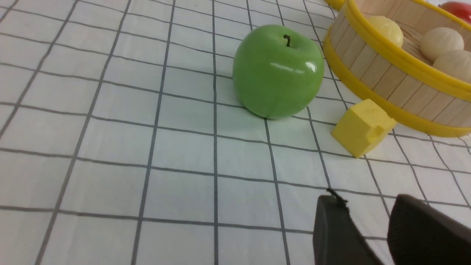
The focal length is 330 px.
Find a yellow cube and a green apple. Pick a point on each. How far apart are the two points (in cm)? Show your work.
Yellow cube: pixel (362, 127), depth ≈ 28.9 cm
Green apple: pixel (278, 72), depth ≈ 26.4 cm
Offset in the image plane ≈ 8.8 cm
Depth offset = 28.9 - 26.4 = 2.5 cm
Straight-line distance = √(offset in the image plane² + depth offset²) = √(8.8² + 2.5²) = 9.1 cm
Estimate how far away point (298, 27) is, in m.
0.454
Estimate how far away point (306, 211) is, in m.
0.247
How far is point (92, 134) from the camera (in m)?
0.239
